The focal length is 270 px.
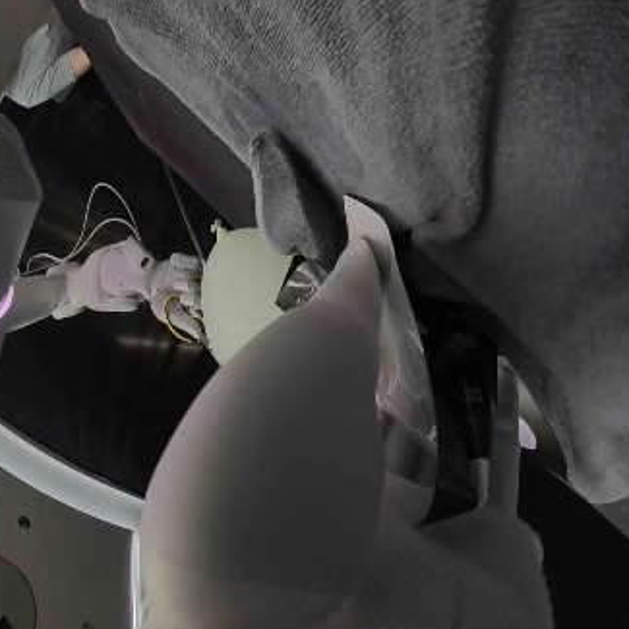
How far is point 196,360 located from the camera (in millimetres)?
1368

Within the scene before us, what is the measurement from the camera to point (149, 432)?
4.206 ft

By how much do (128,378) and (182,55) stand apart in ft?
4.794

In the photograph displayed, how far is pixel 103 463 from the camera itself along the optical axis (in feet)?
3.776

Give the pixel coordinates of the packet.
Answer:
(463,407)

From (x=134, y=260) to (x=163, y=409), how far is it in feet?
3.819

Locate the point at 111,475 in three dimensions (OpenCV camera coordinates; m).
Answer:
(-1.232, 0.762, 1.185)

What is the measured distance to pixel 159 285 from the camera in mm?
398

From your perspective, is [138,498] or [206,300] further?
[138,498]

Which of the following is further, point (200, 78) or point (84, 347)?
point (84, 347)

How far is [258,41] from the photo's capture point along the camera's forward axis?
0.249 ft

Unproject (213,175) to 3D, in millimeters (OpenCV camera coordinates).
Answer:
(-148, -166, 353)

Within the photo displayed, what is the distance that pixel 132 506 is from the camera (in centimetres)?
120.3

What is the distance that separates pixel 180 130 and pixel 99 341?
122.2cm

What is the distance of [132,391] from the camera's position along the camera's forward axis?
47.27 inches

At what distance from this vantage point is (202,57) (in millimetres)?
101

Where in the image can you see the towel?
[488, 84]

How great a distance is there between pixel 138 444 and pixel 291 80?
5.535 feet

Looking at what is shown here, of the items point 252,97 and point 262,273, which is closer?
point 252,97
